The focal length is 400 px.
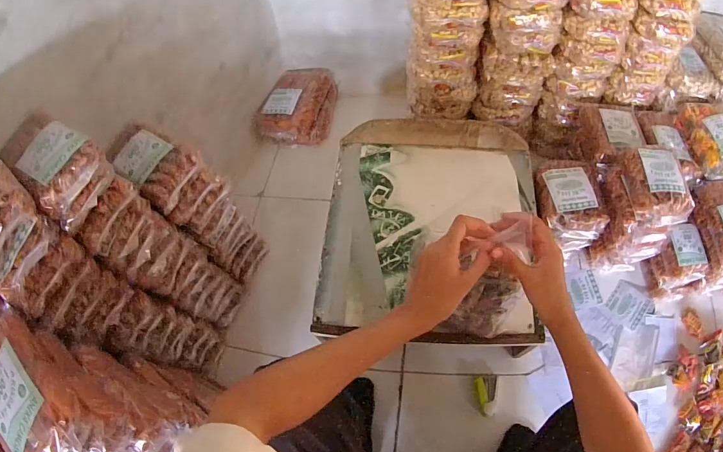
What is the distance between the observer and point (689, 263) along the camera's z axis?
2.042ft

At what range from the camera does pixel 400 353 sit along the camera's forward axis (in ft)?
2.540

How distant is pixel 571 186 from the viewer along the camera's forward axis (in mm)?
693

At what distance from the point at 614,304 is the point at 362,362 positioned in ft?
2.231

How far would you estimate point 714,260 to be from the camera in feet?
1.929

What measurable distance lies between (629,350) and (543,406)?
0.241 meters

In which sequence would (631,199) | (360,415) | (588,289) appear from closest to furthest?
1. (631,199)
2. (360,415)
3. (588,289)

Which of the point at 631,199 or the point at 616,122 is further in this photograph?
the point at 616,122

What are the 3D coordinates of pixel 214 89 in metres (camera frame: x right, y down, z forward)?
(-0.360, -0.317, 0.862)

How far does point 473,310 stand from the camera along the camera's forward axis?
21.83 inches

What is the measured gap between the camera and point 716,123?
2.022 ft

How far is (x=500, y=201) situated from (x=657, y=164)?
1.090 feet

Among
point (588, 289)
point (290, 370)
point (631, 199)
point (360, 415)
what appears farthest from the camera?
point (588, 289)

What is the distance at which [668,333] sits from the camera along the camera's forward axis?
0.679 metres

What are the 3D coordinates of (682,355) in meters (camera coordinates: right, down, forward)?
(0.703, 0.321, 0.632)

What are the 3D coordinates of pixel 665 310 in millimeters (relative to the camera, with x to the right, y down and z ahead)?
(701, 224, 710)

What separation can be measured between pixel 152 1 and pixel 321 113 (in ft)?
1.921

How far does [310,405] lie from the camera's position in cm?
33.3

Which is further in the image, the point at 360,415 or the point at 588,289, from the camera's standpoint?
the point at 588,289

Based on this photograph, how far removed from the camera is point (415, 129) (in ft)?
2.546

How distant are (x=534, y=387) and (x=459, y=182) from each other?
0.449 meters

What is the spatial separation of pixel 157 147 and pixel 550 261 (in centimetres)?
60.9
